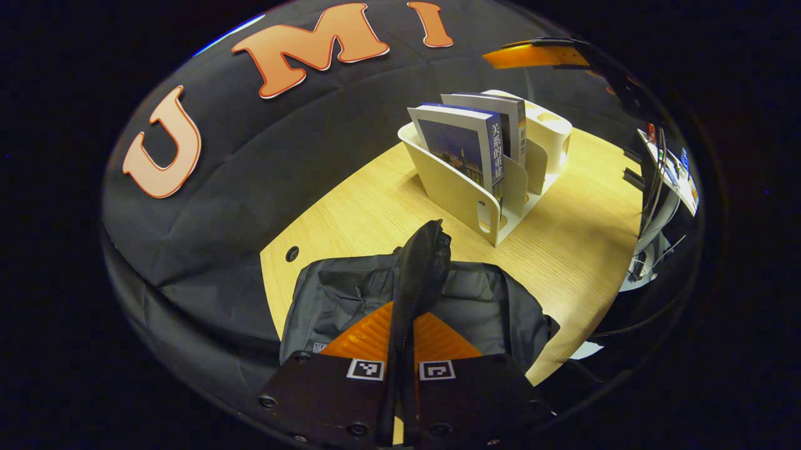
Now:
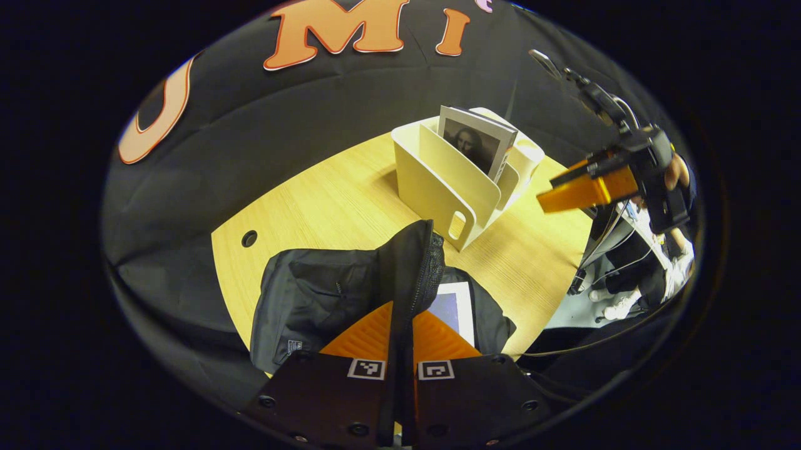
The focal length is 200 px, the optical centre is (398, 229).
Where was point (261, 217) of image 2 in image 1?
[302, 232]
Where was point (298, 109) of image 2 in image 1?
[312, 128]
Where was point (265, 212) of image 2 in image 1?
[305, 227]
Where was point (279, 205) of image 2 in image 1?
[317, 219]
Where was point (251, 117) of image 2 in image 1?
[269, 144]
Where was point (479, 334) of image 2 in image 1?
[513, 336]
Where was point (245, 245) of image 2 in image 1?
[289, 260]
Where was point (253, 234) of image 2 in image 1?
[295, 249]
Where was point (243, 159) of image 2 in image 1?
[274, 182]
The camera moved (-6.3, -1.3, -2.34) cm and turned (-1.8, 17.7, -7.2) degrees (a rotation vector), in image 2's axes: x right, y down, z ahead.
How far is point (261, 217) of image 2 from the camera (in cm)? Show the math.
Same point in image 1: (302, 232)
Lens distortion: too large to triangulate
Depth by eye: about 47.3 cm
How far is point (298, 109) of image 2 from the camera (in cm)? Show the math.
Same point in image 1: (312, 128)
Lens distortion: too large to triangulate
Depth by eye: about 36.6 cm
